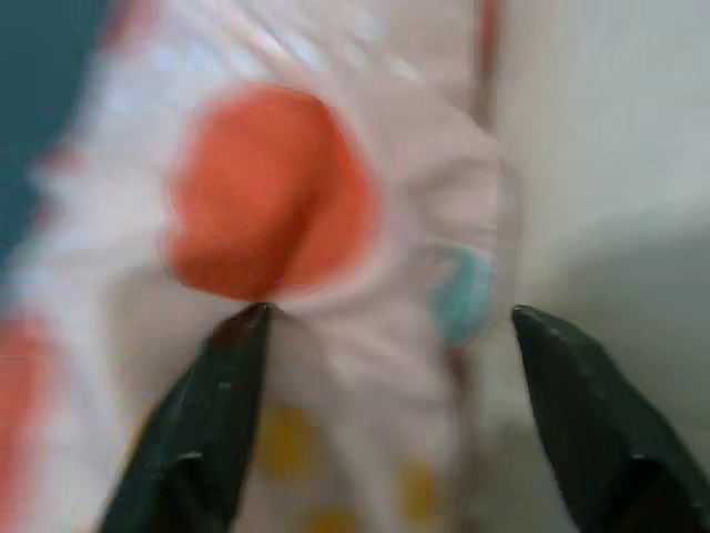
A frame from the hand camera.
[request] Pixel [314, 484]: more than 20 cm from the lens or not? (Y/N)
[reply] N
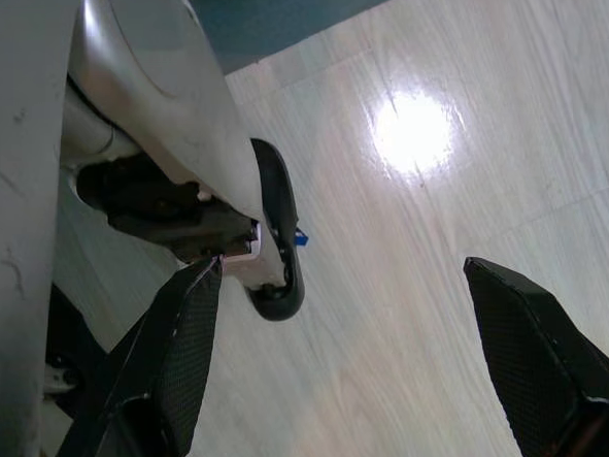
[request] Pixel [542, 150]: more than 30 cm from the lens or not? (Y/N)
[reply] Y
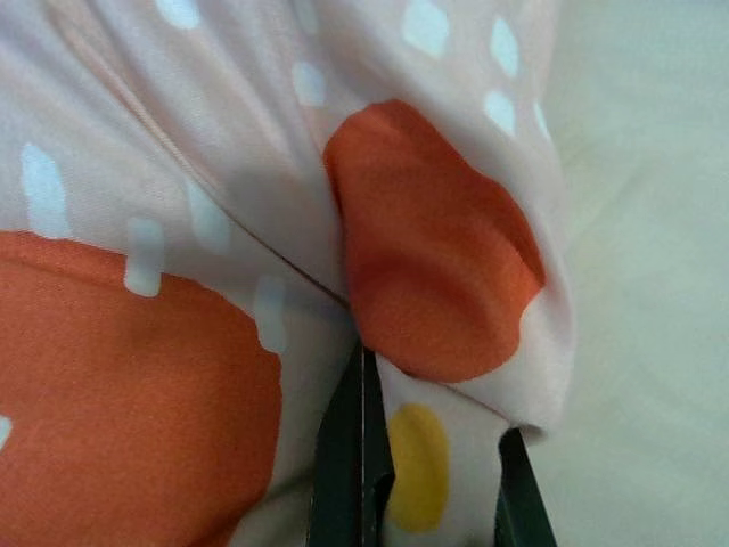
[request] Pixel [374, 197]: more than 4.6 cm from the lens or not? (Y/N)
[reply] Y
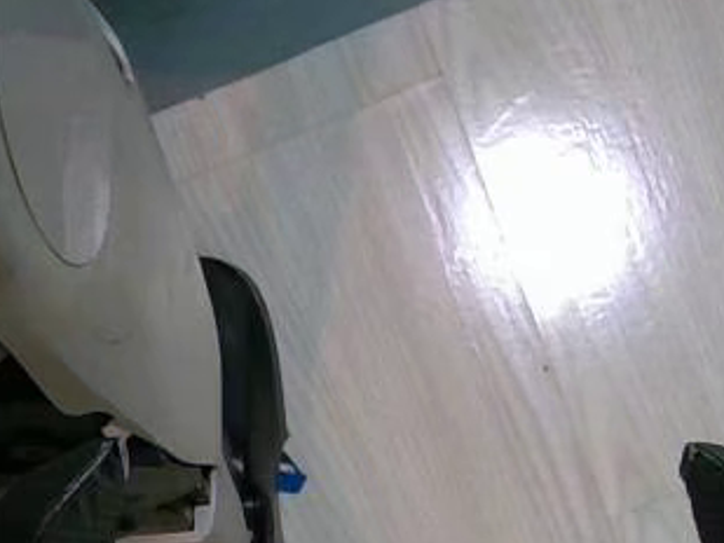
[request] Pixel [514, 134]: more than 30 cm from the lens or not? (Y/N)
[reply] Y
